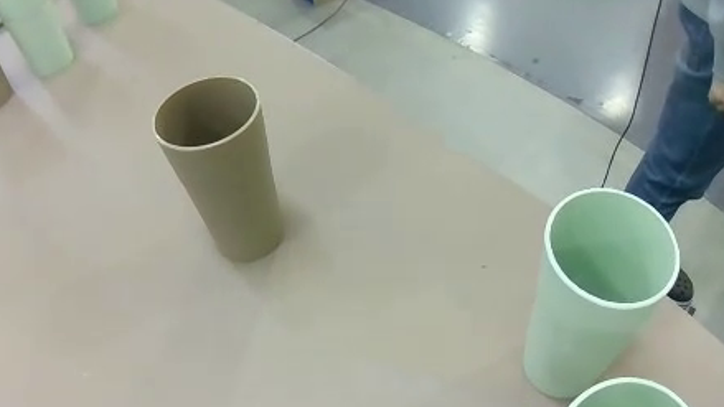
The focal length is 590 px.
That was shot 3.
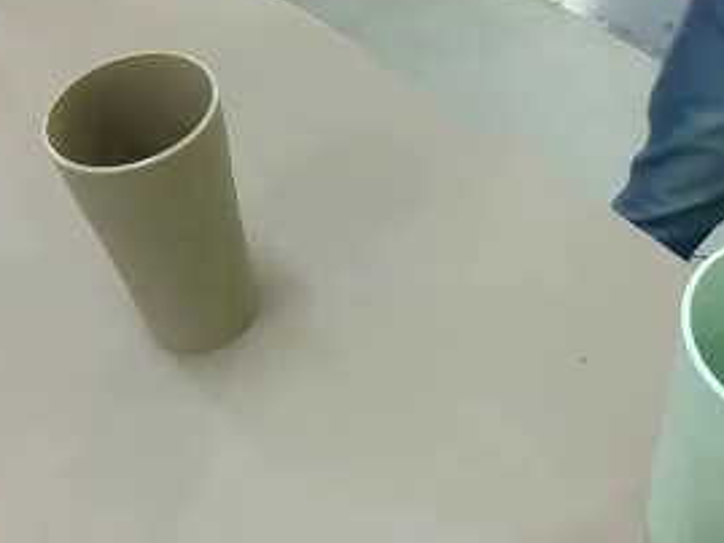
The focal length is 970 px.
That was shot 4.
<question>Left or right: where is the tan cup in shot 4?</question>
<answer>Left</answer>
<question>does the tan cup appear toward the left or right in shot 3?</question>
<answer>Left</answer>
